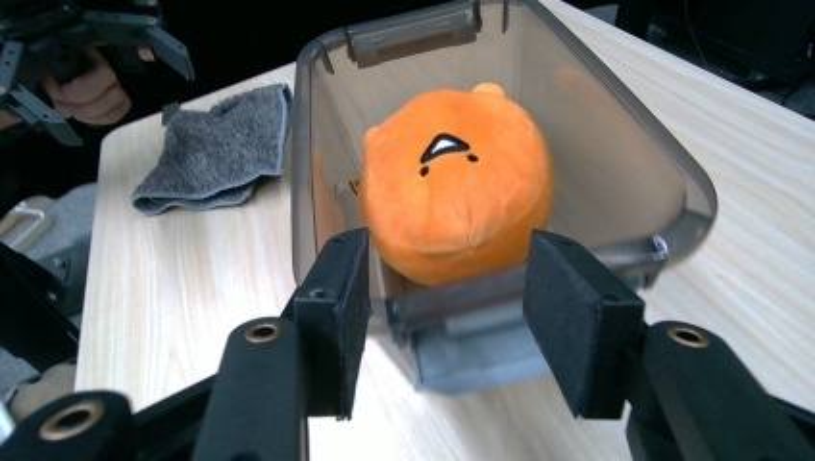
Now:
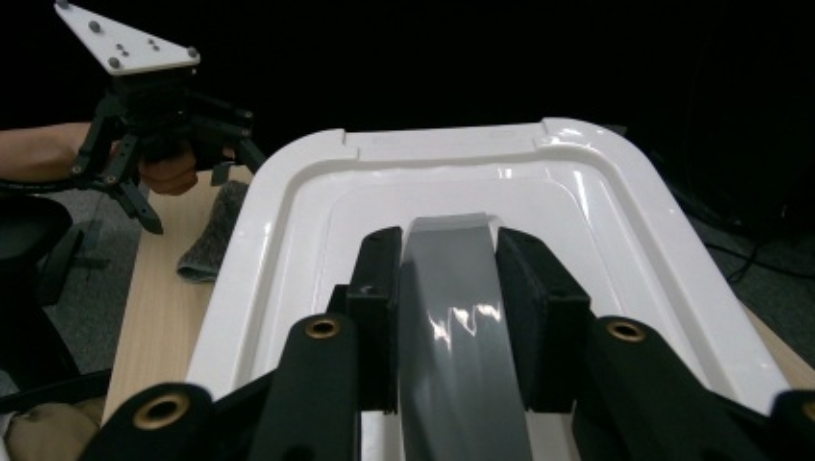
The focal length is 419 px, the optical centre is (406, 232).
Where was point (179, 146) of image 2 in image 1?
[89, 58]
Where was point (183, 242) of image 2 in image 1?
[138, 178]
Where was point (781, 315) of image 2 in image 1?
out of view
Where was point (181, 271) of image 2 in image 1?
[138, 204]
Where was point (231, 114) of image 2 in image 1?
[131, 4]
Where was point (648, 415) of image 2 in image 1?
on the gripper
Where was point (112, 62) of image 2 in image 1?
out of view
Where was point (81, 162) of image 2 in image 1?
out of view
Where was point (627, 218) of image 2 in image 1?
out of view
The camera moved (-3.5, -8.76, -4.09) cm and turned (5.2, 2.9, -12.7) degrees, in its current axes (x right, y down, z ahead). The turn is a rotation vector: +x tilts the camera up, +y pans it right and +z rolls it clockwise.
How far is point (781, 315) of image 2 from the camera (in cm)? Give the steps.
Match in image 1: out of view, so can't triangulate
Estimated depth ≈ 129.5 cm
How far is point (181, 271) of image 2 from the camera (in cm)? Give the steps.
Match in image 1: (138, 204)
Lens distortion: small
Corrected for the turn = (138, 204) rotated by (-5.2, -2.9, 12.7) degrees = (119, 179)
Disparity in y = 179 - 271 = -92 px
Pixels from centre = 179 - 232 = -53 px
Depth = (focal length × move down - pixels from centre × move ahead) / disparity = (419 × (-8.76) - (-53) × (-4.09)) / (-92) = (-3670.44 - 216.77) / (-92) = -3887.21 / (-92) = 42.3 cm
